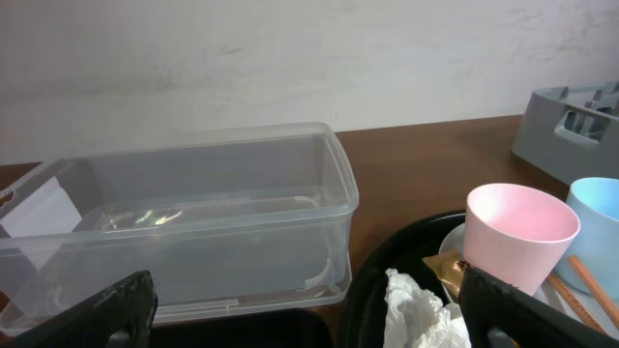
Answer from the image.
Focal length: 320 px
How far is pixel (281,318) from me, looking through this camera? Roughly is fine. approximately 274mm
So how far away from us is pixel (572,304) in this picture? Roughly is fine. approximately 270mm
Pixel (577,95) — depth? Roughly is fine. approximately 514mm
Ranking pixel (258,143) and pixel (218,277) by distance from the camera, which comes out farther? pixel (258,143)
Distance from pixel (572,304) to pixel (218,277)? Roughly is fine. approximately 309mm
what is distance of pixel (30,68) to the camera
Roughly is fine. approximately 510mm
